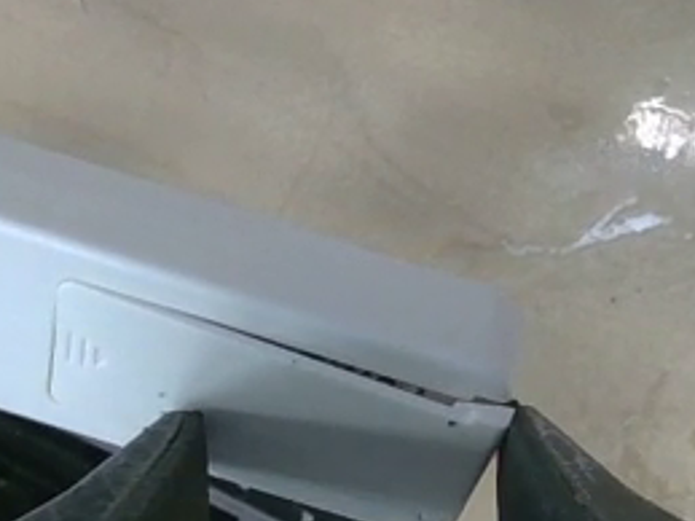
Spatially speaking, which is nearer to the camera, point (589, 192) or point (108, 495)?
point (108, 495)

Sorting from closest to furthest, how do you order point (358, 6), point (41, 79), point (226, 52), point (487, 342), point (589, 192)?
point (487, 342)
point (589, 192)
point (358, 6)
point (226, 52)
point (41, 79)

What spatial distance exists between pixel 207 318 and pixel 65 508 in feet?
0.13

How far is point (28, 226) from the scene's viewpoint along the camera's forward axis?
0.440ft

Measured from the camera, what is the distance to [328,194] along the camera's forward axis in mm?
320

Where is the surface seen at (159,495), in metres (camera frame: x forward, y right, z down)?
(0.113, -0.020, 0.025)

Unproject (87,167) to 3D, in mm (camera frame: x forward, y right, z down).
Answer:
(146, -36, -13)

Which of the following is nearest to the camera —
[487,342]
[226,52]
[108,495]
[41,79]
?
[108,495]

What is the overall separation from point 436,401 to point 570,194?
15.2 cm

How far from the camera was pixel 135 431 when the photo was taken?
0.15 metres

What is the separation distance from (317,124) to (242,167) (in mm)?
34

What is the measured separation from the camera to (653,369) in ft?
0.91

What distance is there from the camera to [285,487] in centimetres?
14.8

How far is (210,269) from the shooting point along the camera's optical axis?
136mm

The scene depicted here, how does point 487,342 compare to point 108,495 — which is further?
point 487,342

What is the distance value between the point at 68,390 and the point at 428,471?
0.05m

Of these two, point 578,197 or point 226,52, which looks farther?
point 226,52

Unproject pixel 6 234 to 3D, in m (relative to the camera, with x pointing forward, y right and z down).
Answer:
(0.134, -0.043, -0.003)

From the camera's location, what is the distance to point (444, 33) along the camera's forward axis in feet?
0.93

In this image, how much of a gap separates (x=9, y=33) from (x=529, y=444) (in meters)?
0.31

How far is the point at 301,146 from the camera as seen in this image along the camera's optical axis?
1.051 ft

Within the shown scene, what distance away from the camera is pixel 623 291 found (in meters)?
0.28

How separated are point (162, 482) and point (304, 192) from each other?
21.6 cm
